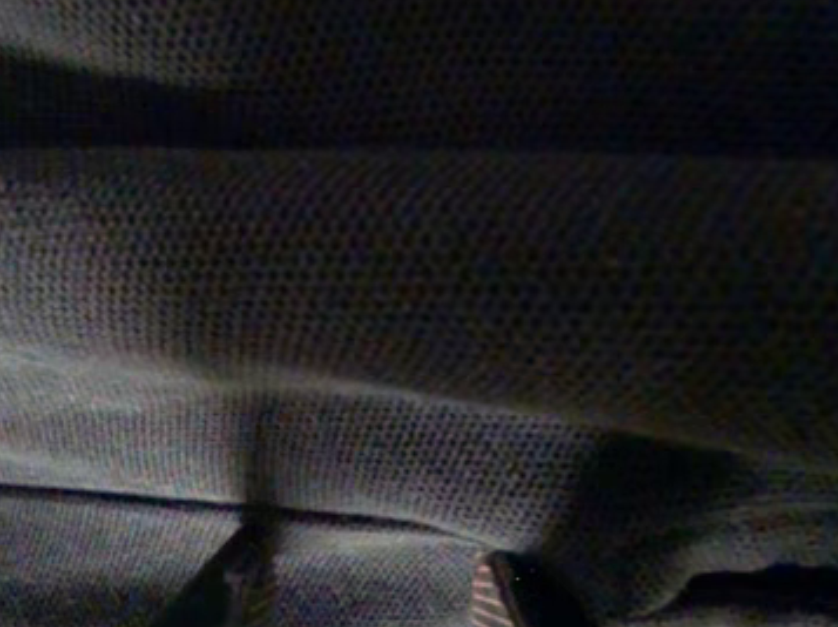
> How much should the claw move across and up or down to aim at the black fabric seen at <592, 236>, in cm?
Right 1.7 centimetres, then up 5.1 centimetres
> Depth estimate for the black fabric seen at <592, 236>, please. Answer in cm.
Approximately 6.2 centimetres
